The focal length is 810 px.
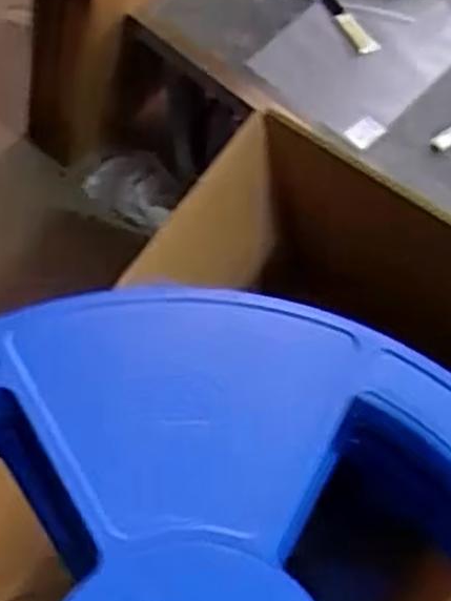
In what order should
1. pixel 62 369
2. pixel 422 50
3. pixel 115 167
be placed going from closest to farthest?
pixel 62 369 → pixel 422 50 → pixel 115 167

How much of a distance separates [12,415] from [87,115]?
0.89m

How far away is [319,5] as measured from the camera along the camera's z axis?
0.97 metres

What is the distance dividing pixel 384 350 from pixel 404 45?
26.95 inches

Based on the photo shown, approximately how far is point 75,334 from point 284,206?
35.9 centimetres

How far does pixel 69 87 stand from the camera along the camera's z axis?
112.4cm

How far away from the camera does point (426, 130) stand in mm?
900

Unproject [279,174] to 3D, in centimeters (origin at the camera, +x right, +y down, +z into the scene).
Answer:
(4.4, -10.3, 65.9)

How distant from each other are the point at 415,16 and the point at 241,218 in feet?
1.38

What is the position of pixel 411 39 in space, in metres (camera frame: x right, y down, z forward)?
(0.219, -0.308, 0.940)

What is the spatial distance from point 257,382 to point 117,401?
0.06 metres

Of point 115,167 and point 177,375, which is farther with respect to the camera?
point 115,167

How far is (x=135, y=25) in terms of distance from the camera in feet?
3.35

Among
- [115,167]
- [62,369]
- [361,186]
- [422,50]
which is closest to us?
[62,369]

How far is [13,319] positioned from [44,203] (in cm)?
109.7

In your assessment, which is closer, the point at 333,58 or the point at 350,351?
the point at 350,351

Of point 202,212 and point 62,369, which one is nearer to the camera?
point 62,369

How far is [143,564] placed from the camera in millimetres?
289

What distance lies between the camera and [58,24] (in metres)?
1.01

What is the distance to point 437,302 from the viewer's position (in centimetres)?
72.1

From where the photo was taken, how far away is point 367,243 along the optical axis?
690 mm

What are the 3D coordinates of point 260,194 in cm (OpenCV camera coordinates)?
(2.9, -8.9, 67.7)

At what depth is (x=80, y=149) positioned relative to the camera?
1.25m
